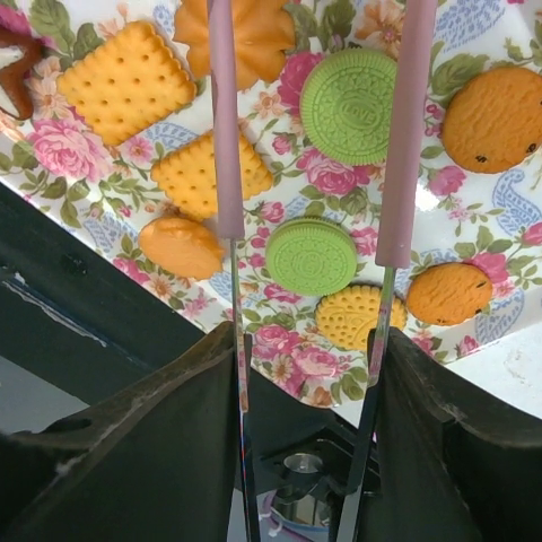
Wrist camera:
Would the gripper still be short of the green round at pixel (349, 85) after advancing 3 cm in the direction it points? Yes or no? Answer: yes
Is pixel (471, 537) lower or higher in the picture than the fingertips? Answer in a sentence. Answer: In the picture, pixel (471, 537) appears lower than the fingertips.
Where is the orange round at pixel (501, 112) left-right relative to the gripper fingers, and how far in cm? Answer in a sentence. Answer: Measured left/right from the fingertips, the orange round at pixel (501, 112) sits 7.3 cm to the right.
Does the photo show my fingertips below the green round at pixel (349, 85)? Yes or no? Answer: Yes.
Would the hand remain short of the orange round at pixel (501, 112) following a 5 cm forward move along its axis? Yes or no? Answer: yes
